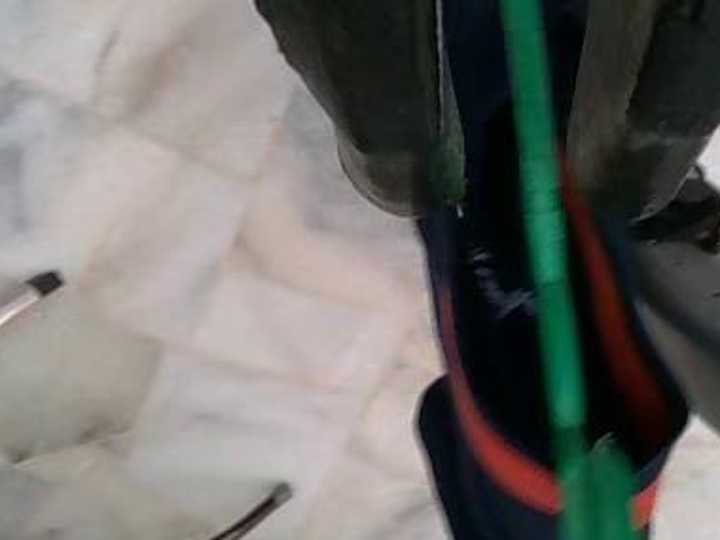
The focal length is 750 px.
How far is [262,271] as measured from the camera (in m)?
0.951

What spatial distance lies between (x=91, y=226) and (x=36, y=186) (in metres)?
0.074

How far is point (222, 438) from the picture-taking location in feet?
3.584

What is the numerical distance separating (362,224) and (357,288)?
0.090m

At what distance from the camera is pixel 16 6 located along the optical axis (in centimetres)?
82.1

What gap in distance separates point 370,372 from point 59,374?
41.4 cm

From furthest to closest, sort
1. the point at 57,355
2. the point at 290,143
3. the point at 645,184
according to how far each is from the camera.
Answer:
the point at 57,355 → the point at 290,143 → the point at 645,184

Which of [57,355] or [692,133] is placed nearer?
[692,133]

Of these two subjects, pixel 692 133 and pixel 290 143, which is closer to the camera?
pixel 692 133

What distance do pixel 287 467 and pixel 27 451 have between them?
0.365 m

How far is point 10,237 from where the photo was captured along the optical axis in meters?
0.960

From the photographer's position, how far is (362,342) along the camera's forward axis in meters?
0.993

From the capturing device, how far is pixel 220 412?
1.068 m

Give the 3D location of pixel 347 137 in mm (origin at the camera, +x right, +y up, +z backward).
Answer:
(-1, 14, -80)

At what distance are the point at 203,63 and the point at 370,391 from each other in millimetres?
474

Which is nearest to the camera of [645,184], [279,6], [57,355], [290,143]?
[279,6]

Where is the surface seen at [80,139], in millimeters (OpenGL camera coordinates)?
(-313, 149, -888)

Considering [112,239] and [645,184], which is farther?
[112,239]

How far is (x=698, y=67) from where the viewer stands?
0.207 feet

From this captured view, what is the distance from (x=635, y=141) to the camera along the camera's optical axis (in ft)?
0.251

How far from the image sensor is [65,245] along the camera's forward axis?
3.138 ft

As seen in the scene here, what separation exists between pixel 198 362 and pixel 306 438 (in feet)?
0.617

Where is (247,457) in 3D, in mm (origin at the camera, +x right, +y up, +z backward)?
(-158, -268, -1107)
